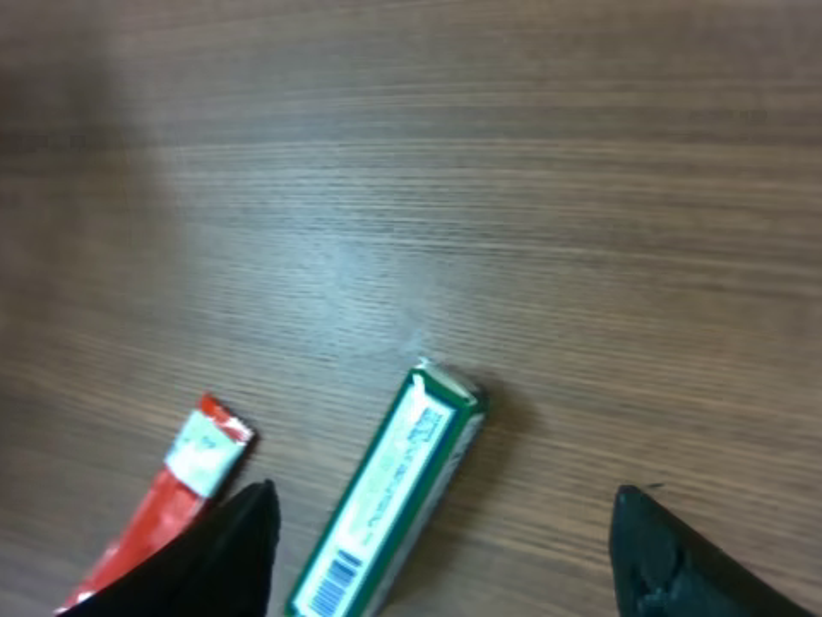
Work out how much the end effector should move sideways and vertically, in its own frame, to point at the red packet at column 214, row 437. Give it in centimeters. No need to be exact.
10 left and 8 down
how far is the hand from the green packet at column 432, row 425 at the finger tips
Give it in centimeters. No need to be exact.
8
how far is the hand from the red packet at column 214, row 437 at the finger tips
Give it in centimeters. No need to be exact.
17
